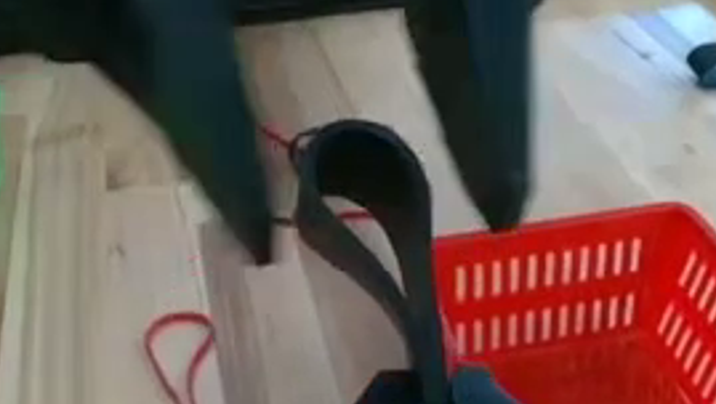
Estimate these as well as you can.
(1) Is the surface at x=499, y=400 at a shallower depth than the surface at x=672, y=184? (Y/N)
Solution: Y.
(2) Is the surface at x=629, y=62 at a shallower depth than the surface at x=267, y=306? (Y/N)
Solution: N.
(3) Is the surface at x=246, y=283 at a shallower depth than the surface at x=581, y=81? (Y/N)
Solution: Y.
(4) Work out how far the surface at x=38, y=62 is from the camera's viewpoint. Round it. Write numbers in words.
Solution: Fifty-eight centimetres.
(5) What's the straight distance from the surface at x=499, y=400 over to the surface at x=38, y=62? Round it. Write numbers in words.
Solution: Fifty-five centimetres.
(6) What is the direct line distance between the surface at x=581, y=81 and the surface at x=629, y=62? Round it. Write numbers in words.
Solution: Four centimetres.
